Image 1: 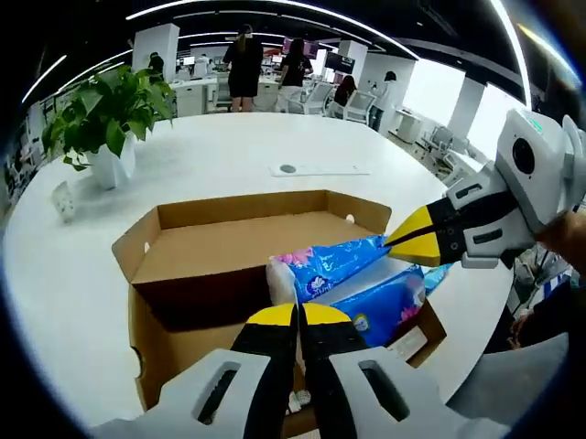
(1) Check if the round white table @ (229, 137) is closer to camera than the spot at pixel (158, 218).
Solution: nope
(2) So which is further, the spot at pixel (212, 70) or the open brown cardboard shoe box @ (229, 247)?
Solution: The spot at pixel (212, 70) is deeper.
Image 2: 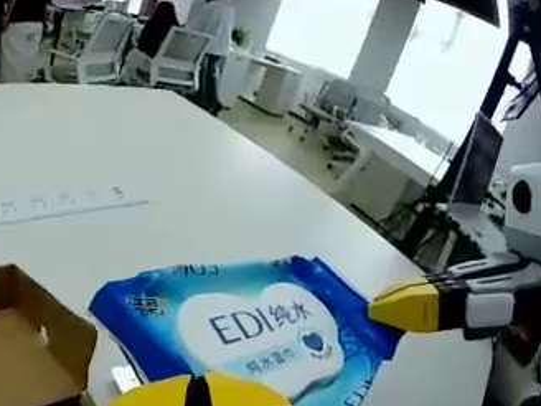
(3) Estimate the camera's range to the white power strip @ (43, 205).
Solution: I'd estimate 38.3 centimeters.
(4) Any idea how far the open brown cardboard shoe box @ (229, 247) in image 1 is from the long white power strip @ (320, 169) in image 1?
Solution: Somewhere around 36.8 centimeters.
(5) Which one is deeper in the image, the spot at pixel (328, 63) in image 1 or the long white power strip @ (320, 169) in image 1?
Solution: The spot at pixel (328, 63) in image 1 is more distant.
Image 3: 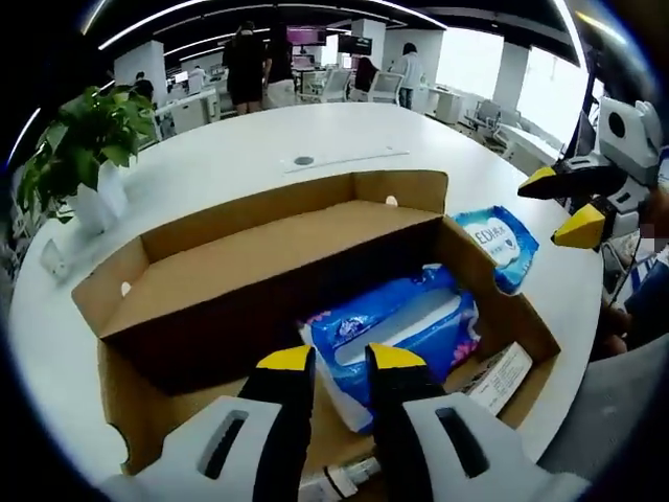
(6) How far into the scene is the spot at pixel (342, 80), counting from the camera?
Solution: Somewhere near 198.1 centimeters.
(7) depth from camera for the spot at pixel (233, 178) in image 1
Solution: Around 41.5 centimeters.
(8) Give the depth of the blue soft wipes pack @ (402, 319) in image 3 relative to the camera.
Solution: Its depth is about 14.4 centimeters.
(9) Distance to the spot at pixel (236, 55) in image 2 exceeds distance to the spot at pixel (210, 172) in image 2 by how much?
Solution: Estimated 328.5 centimeters.
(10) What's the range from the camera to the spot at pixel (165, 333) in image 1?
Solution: The spot at pixel (165, 333) in image 1 sits about 15.3 centimeters away.
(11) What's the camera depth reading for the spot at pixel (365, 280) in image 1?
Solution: About 14.1 centimeters from the camera.
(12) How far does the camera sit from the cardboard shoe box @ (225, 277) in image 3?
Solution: I'd estimate 12.9 centimeters.
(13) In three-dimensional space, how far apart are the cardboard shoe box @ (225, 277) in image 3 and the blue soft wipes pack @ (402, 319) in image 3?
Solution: Roughly 12.3 centimeters in a straight line.
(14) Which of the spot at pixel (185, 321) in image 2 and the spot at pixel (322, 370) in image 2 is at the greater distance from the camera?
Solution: The spot at pixel (322, 370) in image 2, by depth.
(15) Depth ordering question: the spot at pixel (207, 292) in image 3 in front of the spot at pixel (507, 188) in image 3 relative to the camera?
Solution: yep
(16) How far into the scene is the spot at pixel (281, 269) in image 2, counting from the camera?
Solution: 22.4 centimeters or so.
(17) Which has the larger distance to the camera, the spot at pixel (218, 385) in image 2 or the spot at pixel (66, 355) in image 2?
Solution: Probably the spot at pixel (66, 355) in image 2.
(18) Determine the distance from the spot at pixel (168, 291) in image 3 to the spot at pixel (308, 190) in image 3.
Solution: I get 19.9 centimeters.
